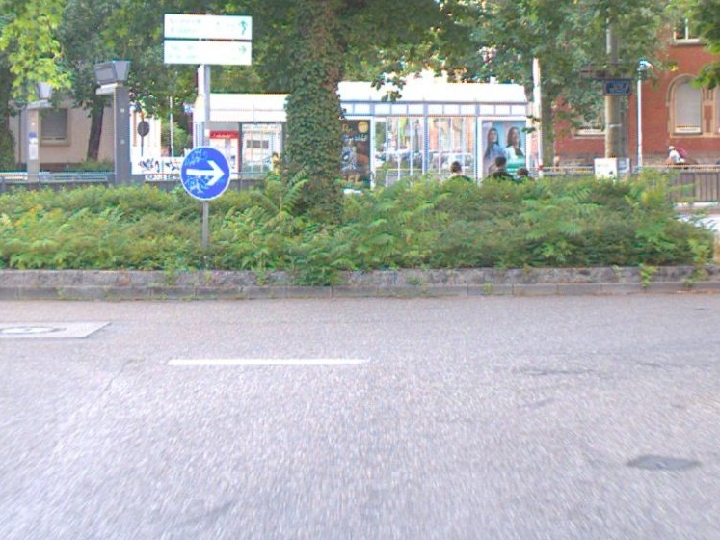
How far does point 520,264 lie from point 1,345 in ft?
22.7

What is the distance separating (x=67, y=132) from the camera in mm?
72947

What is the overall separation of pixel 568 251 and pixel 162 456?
10670 mm

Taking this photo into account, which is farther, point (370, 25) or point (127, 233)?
point (370, 25)

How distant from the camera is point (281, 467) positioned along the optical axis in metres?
7.55

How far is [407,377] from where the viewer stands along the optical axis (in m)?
10.7

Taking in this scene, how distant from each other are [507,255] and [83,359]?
23.7ft

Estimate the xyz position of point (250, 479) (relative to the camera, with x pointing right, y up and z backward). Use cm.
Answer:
(-51, -92, -733)

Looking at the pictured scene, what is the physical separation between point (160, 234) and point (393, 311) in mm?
4828

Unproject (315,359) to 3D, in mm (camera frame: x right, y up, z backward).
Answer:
(-319, -616, -11454)

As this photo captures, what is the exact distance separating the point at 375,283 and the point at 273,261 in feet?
4.07

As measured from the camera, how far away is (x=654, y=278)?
17730mm

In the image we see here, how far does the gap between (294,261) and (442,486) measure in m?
10.8

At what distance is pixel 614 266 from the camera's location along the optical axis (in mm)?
17705

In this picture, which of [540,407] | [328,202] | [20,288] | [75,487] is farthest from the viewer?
[328,202]

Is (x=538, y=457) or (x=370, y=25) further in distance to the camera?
(x=370, y=25)

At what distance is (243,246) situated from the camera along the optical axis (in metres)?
18.0

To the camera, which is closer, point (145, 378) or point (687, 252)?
point (145, 378)

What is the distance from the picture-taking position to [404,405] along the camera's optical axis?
9313 millimetres

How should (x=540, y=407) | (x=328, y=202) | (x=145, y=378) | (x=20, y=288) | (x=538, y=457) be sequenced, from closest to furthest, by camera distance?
1. (x=538, y=457)
2. (x=540, y=407)
3. (x=145, y=378)
4. (x=20, y=288)
5. (x=328, y=202)

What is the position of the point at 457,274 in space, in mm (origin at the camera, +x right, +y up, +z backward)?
(1103, -46, -17638)

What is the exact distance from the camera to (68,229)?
1812cm

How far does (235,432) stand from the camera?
28.0 ft
